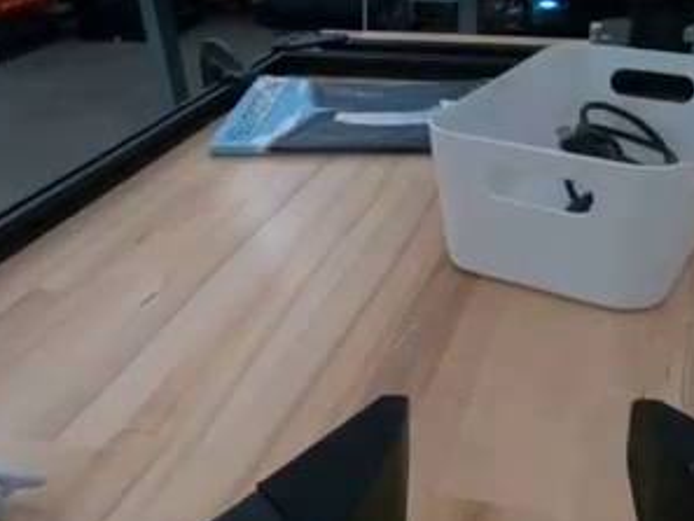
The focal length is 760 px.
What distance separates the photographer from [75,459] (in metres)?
0.32

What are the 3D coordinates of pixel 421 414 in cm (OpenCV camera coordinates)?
(3.2, 6.6, 31.7)

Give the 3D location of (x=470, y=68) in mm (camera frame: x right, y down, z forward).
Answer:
(124, -188, 748)

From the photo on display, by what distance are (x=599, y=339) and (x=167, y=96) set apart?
11.345 ft

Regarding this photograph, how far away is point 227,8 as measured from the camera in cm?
454.6

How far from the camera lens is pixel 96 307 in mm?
420

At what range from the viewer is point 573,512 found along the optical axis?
0.854 feet

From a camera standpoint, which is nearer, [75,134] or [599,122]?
[599,122]

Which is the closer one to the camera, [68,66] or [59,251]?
[59,251]

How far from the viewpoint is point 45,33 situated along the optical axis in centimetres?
492.0

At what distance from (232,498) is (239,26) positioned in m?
4.33

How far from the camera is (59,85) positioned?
13.994 feet

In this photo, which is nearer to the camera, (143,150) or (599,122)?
(599,122)

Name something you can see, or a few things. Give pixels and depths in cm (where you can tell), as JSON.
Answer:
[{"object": "plain black cable", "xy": [611, 127]}, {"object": "white tray", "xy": [564, 232], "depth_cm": 36.4}]

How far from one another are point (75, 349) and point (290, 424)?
0.420 ft

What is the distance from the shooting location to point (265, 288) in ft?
1.38

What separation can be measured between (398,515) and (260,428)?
0.768 feet

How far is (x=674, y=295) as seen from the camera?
378 millimetres
